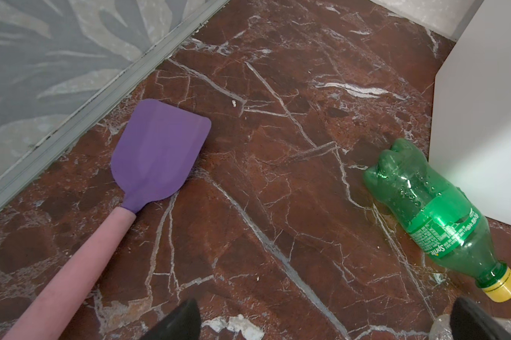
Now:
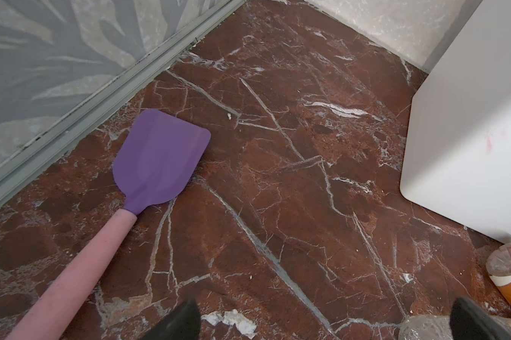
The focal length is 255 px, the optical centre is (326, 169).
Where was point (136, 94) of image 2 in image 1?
[137, 85]
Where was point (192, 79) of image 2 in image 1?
[195, 66]
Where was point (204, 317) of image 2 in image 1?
[207, 322]
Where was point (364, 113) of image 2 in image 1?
[384, 91]
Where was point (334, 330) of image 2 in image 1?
[353, 339]
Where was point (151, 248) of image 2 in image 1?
[151, 247]
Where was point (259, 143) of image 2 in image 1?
[267, 131]
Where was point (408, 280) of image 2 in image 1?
[440, 281]
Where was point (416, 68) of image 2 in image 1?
[443, 38]
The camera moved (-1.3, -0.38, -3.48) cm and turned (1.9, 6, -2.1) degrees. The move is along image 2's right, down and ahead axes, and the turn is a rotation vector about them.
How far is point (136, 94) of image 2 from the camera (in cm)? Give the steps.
In image 1: (137, 85)
Lens distortion: small, but non-square pixels can throw off triangulation
Depth by eye ≈ 29.5 cm
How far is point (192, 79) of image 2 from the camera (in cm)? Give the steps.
In image 1: (195, 66)
Lens distortion: small, but non-square pixels can throw off triangulation
Depth by eye ≈ 32.7 cm
